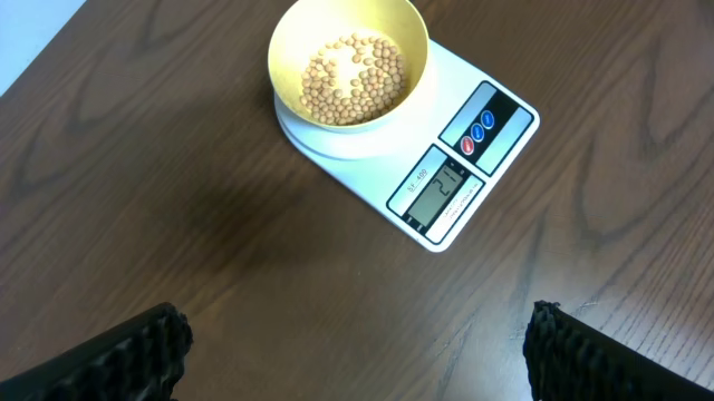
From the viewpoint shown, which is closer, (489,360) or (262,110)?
(489,360)

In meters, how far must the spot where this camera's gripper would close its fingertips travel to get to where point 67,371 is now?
0.060

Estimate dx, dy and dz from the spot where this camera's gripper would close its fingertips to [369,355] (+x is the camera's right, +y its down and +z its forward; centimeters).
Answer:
(1.0, 9.3, 20.0)

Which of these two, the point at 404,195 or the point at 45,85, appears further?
the point at 45,85

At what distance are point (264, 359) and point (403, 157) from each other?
0.206 meters

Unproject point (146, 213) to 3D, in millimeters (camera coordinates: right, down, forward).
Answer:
(-204, 12, 345)

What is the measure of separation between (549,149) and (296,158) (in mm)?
226

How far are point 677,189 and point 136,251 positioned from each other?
47.7cm

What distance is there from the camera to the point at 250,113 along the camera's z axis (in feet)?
1.165

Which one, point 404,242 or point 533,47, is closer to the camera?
point 404,242

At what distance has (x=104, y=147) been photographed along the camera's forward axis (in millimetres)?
366

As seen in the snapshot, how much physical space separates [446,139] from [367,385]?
0.212 metres

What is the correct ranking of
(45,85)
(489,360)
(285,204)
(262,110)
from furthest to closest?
(45,85), (262,110), (285,204), (489,360)

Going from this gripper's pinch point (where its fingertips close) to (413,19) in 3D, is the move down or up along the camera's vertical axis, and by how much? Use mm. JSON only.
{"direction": "up", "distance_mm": 168}

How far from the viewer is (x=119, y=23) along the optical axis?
39.7 cm

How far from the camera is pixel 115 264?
0.337 metres

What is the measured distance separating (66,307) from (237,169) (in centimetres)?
20.4

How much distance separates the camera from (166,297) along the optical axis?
32.5cm

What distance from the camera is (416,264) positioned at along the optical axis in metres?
0.306

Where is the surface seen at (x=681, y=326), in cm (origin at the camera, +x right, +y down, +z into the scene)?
(24.7, 9.7, 27.5)

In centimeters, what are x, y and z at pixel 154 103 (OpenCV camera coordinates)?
(-21.1, -10.1, 37.0)

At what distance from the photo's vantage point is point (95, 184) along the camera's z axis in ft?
1.174

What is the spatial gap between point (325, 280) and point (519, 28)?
0.974 feet

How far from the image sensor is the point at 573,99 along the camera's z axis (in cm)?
32.2

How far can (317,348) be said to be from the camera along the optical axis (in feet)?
0.987

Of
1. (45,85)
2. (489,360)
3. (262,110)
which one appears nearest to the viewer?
(489,360)

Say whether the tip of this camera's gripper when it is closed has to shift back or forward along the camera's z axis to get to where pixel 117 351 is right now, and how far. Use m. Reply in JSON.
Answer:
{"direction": "back", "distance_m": 0.026}
